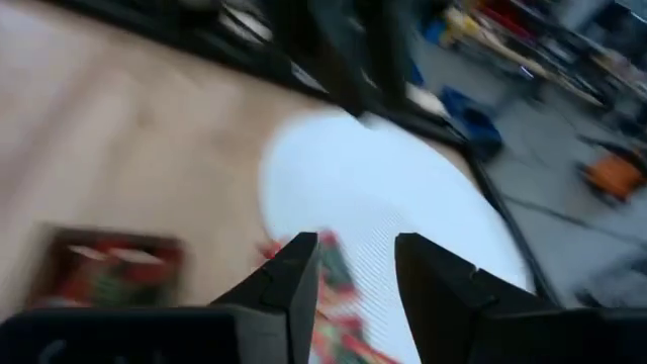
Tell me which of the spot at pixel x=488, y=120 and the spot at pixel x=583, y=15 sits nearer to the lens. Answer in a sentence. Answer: The spot at pixel x=488, y=120 is the nearer one.
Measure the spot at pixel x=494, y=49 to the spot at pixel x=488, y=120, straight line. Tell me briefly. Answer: Roughly 0.79 m.
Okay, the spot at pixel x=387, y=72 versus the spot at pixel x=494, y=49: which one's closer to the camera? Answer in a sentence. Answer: That's the spot at pixel x=387, y=72.
